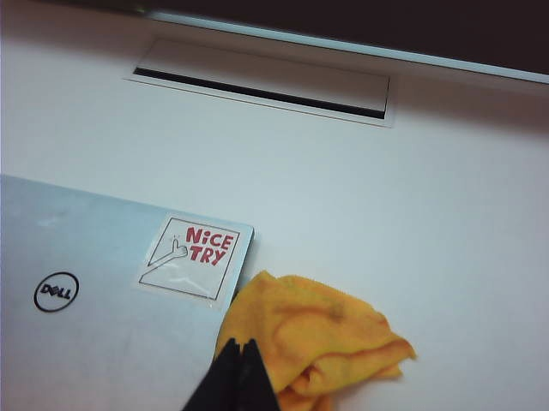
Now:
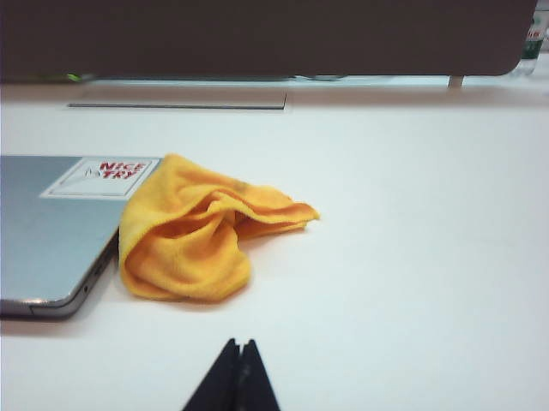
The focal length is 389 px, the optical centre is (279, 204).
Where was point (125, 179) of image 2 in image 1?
[214, 265]
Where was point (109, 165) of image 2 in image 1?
[195, 234]
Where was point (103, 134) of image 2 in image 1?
[180, 142]
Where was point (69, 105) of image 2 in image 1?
[136, 71]
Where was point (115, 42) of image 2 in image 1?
out of view
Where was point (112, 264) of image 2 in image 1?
hidden
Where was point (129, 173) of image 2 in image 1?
[218, 253]
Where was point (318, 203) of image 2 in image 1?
[416, 328]
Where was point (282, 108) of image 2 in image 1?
[383, 115]
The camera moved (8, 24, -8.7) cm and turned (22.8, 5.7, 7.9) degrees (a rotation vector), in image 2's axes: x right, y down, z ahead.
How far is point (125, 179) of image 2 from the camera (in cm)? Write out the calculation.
Match in image 1: (214, 265)
Lens distortion: small
Corrected for the turn = (214, 265) rotated by (-22.8, -5.7, -7.9) degrees = (181, 462)
Shift in y = 462 - 179 = 283 px
Pixels from centre = 462 - 204 = 258 px
Depth = (focal length * move down - pixels from centre * move ahead) / shift = (389 * 24 - 258 * (-8.7)) / 283 = (9336 - (-2244.6)) / 283 = 11580.6 / 283 = 40.9 cm
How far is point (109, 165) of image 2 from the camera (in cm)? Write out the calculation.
Match in image 1: (195, 234)
Lens distortion: small
Corrected for the turn = (195, 234) rotated by (-22.8, -5.7, -7.9) degrees = (157, 424)
Shift in y = 424 - 165 = 259 px
Pixels from centre = 424 - 204 = 220 px
Depth = (focal length * move down - pixels from centre * move ahead) / shift = (389 * 24 - 220 * (-8.7)) / 259 = (9336 - (-1914)) / 259 = 11250 / 259 = 43.4 cm
